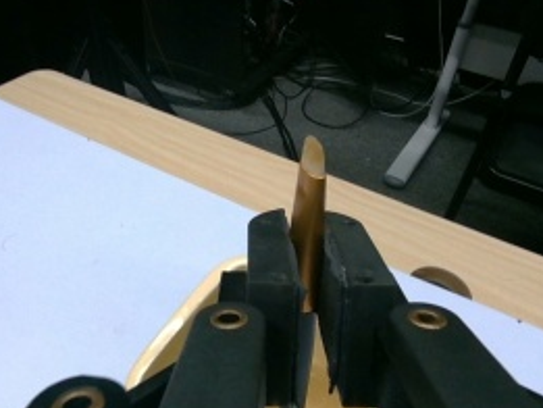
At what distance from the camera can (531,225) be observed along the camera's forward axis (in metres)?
1.378

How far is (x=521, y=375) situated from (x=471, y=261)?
0.381 ft

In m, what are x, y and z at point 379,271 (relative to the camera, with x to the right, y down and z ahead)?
(0.019, 0.012, 0.079)

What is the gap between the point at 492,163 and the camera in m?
0.857

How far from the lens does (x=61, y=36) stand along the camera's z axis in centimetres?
143.8

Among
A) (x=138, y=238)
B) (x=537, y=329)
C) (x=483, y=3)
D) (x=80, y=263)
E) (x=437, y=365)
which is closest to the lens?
(x=437, y=365)

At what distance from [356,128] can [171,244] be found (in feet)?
4.706

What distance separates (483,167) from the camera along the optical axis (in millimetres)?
873

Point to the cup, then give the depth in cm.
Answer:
[167, 350], 16.2 cm

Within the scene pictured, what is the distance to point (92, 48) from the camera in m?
1.436

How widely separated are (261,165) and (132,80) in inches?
47.77

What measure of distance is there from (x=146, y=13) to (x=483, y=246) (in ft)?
4.493

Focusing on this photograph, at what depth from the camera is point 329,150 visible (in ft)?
5.170

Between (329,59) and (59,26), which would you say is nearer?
(59,26)

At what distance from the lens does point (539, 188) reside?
0.817m

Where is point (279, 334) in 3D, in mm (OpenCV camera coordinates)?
(1, 22, 76)

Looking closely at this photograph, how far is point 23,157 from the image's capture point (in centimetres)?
41.5

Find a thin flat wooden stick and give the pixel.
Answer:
[311,192]
